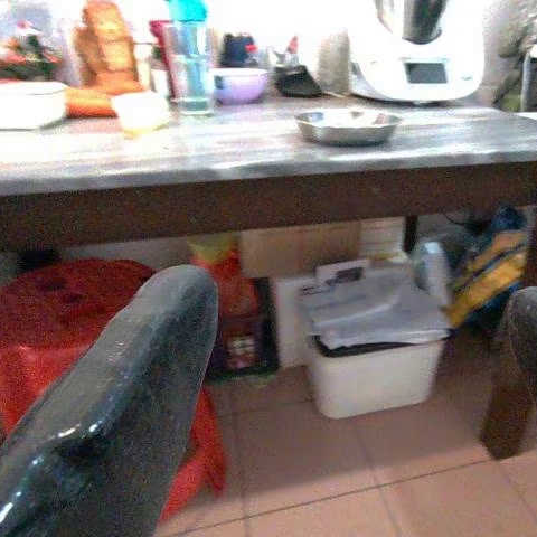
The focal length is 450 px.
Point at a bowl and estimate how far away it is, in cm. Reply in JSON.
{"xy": [331, 128], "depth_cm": 58.8}
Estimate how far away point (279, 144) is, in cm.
61.3
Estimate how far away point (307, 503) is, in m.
0.919
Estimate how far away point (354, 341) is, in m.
0.993
